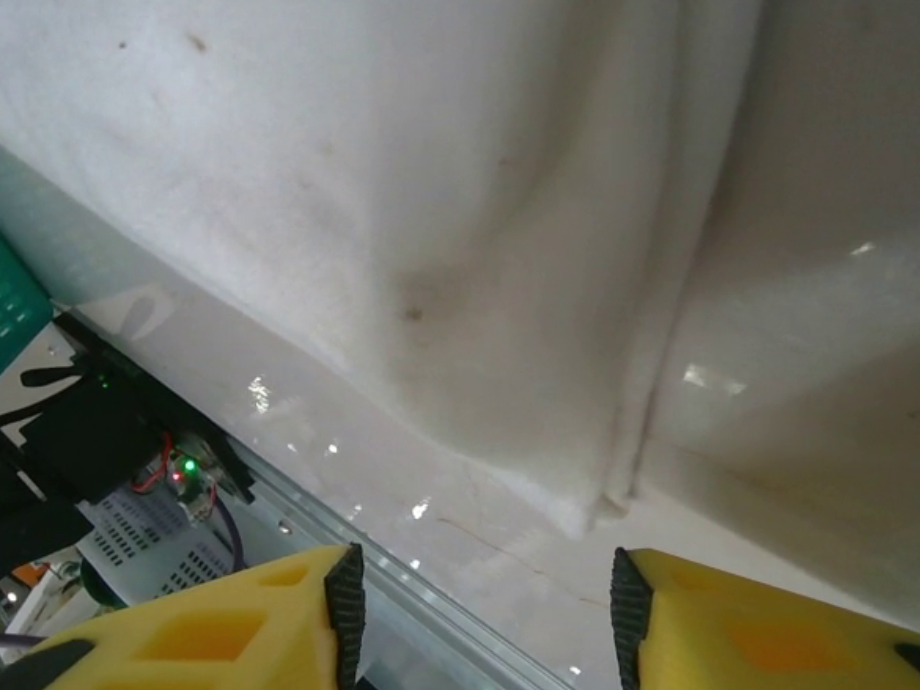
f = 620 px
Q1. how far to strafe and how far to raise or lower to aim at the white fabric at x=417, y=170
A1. left 1 centimetre; up 6 centimetres

